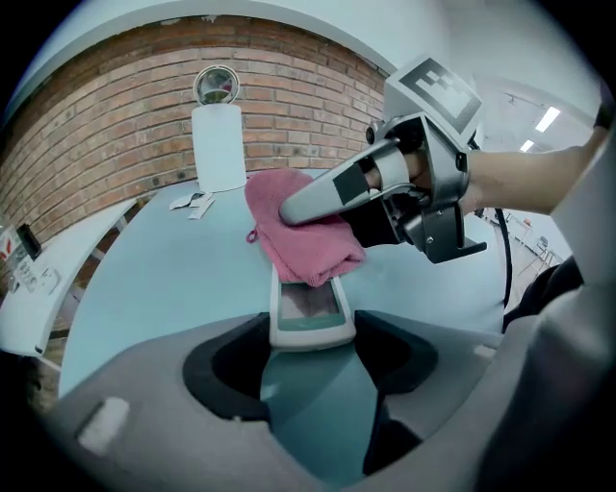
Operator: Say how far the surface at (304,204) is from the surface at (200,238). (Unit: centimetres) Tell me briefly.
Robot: About 16.2 centimeters.
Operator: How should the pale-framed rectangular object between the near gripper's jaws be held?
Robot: Hold it steady by the sides of its frame, without squeezing too hard.
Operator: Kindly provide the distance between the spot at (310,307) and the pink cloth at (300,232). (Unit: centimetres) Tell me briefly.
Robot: Approximately 6.3 centimeters.
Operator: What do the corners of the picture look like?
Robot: The corners are black, as the wide-angle lens leaves a dark border around the view.
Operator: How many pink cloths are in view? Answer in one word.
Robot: One
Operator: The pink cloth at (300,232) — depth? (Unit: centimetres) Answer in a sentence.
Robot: The pink cloth at (300,232) sits about 12.7 centimeters away.
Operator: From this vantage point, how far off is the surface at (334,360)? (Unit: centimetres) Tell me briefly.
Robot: About 7.6 centimeters.
